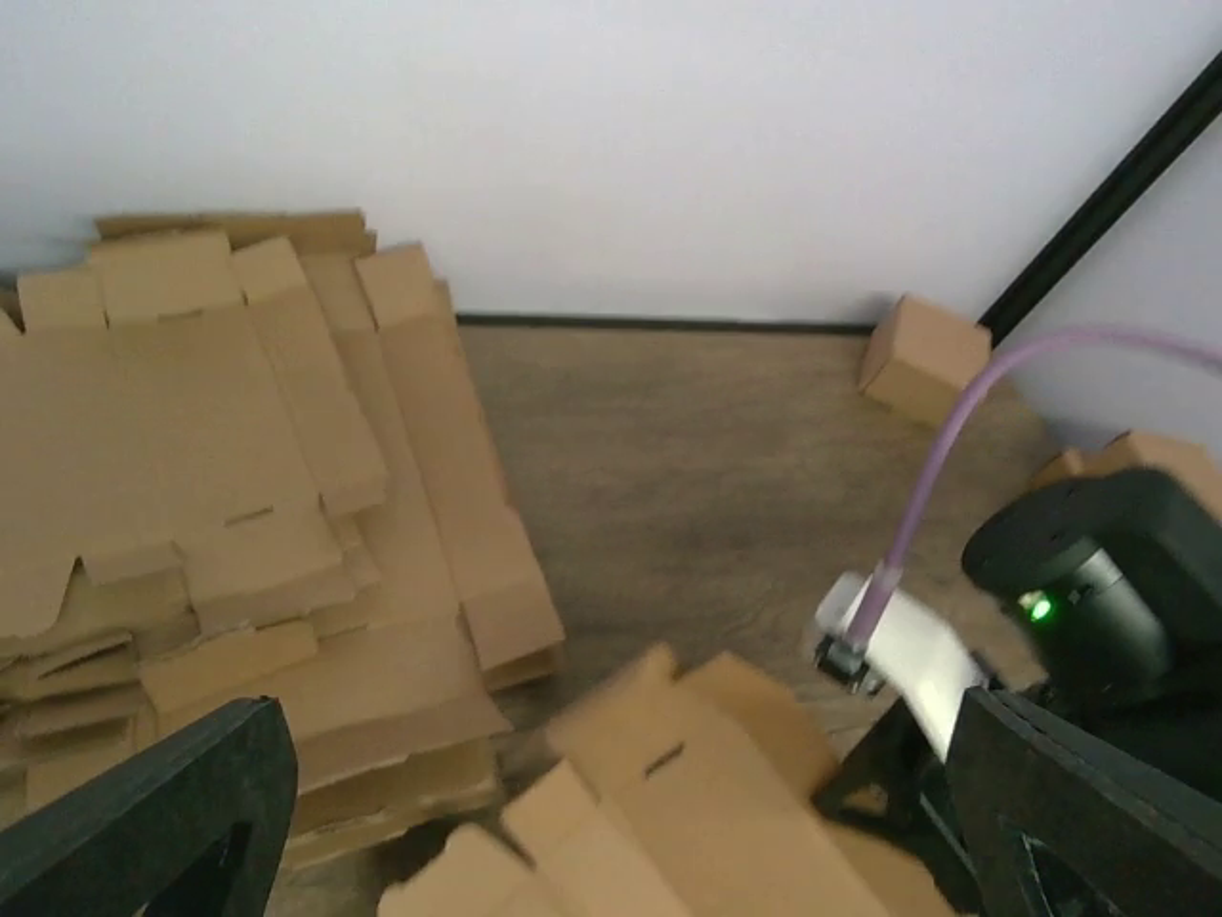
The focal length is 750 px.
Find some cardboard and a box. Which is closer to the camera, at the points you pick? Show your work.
Cardboard: at (503, 591), depth ≈ 50.7 cm
Box: at (927, 352), depth ≈ 74.6 cm
Compare the depths: 50.7 < 74.6
Closer to the camera: cardboard
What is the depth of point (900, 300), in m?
0.796
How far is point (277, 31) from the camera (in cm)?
45.8
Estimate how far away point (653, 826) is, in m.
0.418
